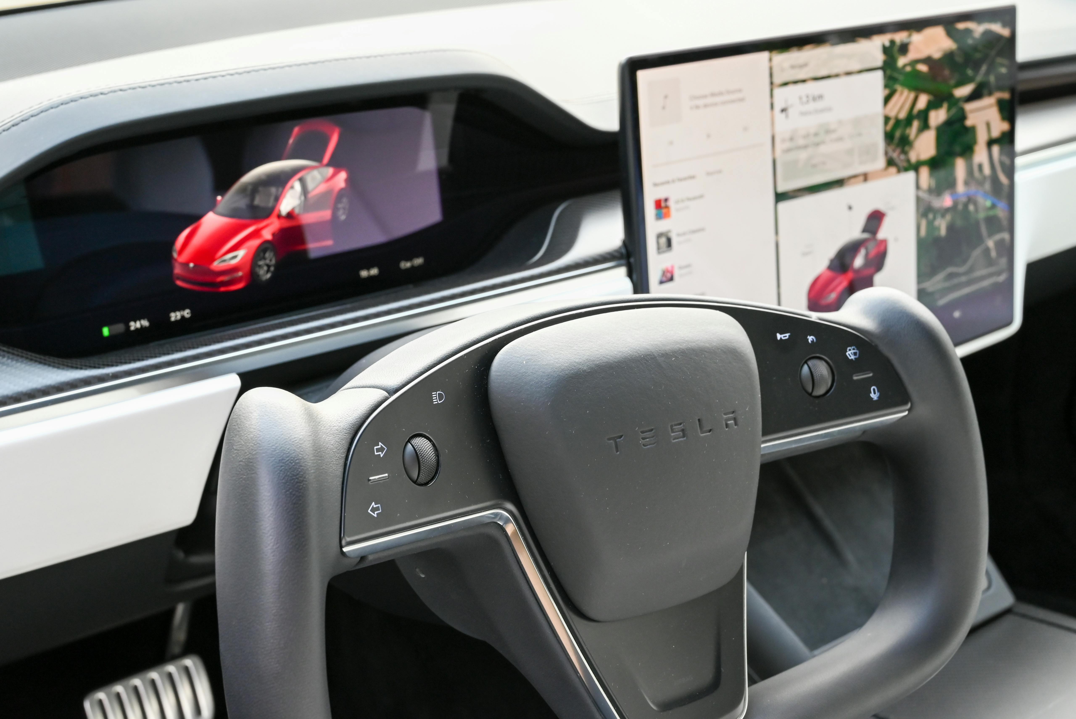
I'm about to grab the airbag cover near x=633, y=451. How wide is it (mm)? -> 145 mm
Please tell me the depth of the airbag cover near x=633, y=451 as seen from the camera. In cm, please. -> 70.4 cm
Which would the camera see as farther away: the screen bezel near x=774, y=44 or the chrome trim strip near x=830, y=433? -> The screen bezel
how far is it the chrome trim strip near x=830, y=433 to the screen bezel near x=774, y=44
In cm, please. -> 37.5 cm
